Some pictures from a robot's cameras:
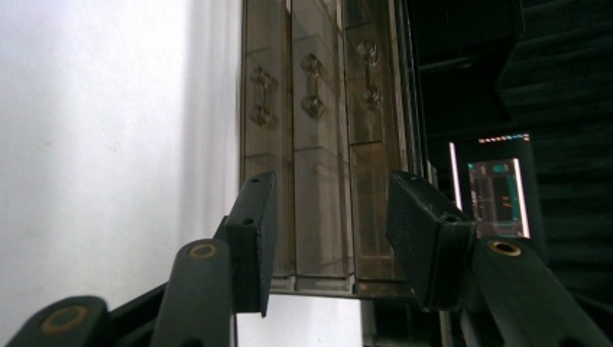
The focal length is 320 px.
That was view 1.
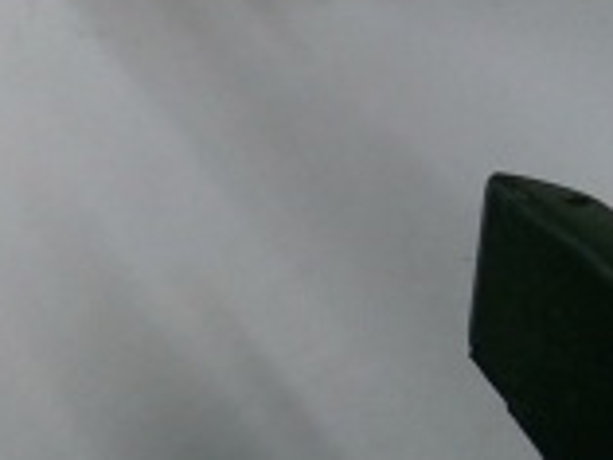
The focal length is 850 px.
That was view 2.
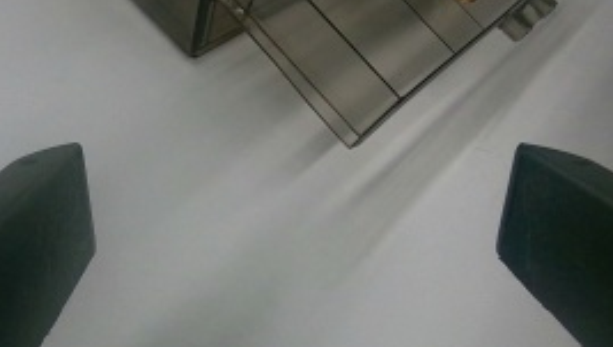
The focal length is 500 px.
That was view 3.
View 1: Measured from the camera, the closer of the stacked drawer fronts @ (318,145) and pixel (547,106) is the stacked drawer fronts @ (318,145).
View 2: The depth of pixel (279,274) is 153 mm.
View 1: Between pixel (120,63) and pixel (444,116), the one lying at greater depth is pixel (444,116).
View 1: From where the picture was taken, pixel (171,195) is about 148 mm away.
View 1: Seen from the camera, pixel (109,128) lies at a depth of 122 mm.
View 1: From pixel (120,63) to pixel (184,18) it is 53 mm.
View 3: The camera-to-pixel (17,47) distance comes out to 191 mm.
